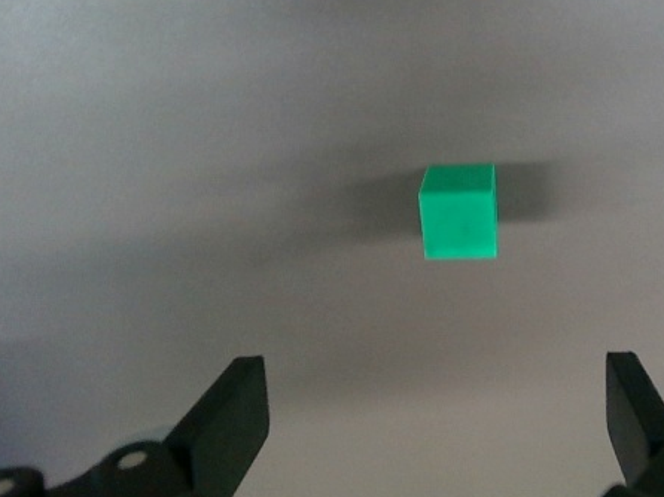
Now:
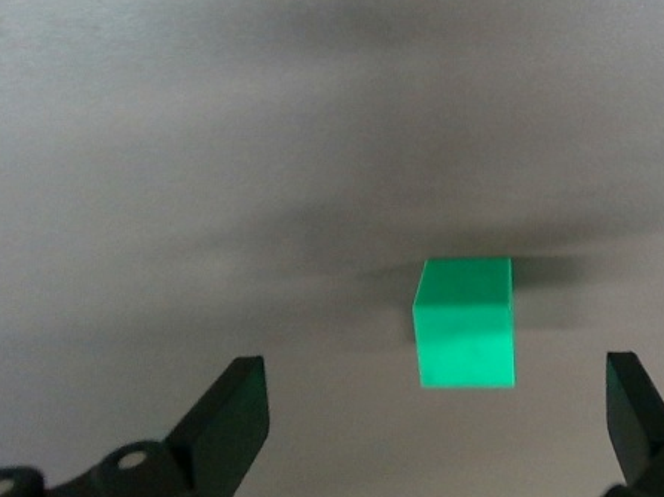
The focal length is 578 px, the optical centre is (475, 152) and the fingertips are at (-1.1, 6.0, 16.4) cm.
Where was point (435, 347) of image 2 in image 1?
[435, 225]
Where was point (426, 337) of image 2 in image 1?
[429, 216]
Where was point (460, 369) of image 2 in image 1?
[454, 243]
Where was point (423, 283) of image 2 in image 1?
[426, 179]
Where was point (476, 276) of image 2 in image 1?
[469, 175]
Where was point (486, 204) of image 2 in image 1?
[479, 122]
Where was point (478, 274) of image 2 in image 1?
[471, 174]
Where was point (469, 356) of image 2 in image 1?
[461, 232]
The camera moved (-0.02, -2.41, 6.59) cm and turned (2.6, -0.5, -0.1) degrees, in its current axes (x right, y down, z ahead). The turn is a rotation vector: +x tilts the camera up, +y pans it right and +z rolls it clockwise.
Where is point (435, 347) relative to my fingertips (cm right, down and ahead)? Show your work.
Same point in image 1: (435, 225)
Lens distortion: small
Without the rotation = (435, 225) rotated by (-2.6, 0.5, 0.1) degrees = (440, 252)
Shift in y = 252 - 347 = -95 px
Pixels from centre = 252 - 152 = 100 px
Depth = (focal length * move down - pixels from centre * move ahead) / shift = (578 * (-2.41) - 100 * 6.59) / (-95) = (-1392.98 - 659) / (-95) = -2051.98 / (-95) = 21.6 cm
Right of the camera = (x - centre x) * depth / focal length = (435 - 475) * 21.6 / 578 = -1.5 cm
Down from the camera = (y - centre y) * depth / focal length = (347 - 152) * 21.6 / 578 = 7.3 cm
From the fingertips = (right, down, depth) - fingertips = (-1.5, 7.3, 21.6) - (-1.1, 6.0, 16.4) = (-0.4, 1.3, 5.2) cm
Between the fingers? no
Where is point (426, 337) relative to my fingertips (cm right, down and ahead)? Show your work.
Same point in image 1: (429, 216)
Lens distortion: small
Without the rotation = (429, 216) rotated by (-2.6, 0.5, 0.1) degrees = (434, 243)
Shift in y = 243 - 337 = -94 px
Pixels from centre = 243 - 152 = 91 px
Depth = (focal length * move down - pixels from centre * move ahead) / shift = (578 * (-2.41) - 91 * 6.59) / (-94) = (-1392.98 - 599.69) / (-94) = -1992.67 / (-94) = 21.2 cm
Right of the camera = (x - centre x) * depth / focal length = (426 - 475) * 21.2 / 578 = -1.8 cm
Down from the camera = (y - centre y) * depth / focal length = (337 - 152) * 21.2 / 578 = 6.8 cm
From the fingertips = (right, down, depth) - fingertips = (-1.8, 6.8, 21.2) - (-1.1, 6.0, 16.4) = (-0.7, 0.8, 4.8) cm
Between the fingers? no
